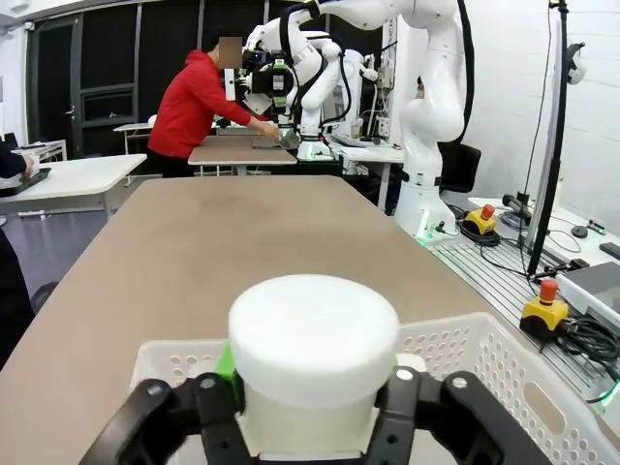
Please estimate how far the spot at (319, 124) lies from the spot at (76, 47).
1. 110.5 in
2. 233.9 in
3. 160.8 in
3
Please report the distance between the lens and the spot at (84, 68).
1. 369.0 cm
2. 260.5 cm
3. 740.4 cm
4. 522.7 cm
1
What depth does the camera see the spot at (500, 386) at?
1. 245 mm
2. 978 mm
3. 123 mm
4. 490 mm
1
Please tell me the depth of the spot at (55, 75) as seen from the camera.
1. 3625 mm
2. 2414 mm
1
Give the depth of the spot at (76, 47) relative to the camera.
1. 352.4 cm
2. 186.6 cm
1
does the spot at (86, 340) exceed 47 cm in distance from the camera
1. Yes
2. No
2
